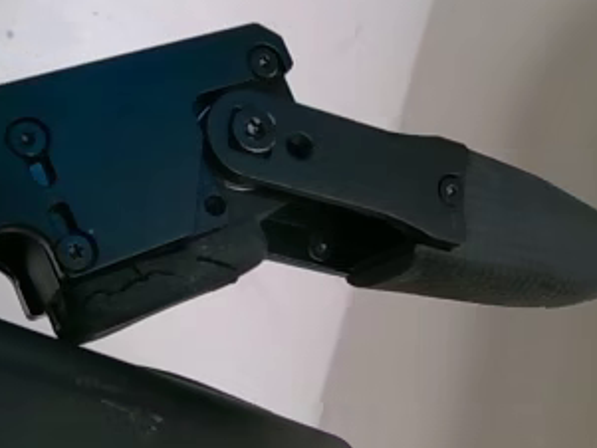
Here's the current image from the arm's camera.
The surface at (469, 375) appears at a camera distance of 802 millimetres.
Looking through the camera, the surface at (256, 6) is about 484 millimetres away.
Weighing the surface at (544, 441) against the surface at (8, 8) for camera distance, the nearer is the surface at (8, 8).
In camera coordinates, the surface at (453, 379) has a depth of 804 millimetres.
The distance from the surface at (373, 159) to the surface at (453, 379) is 745 millimetres.
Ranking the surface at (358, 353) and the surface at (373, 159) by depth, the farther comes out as the surface at (358, 353).
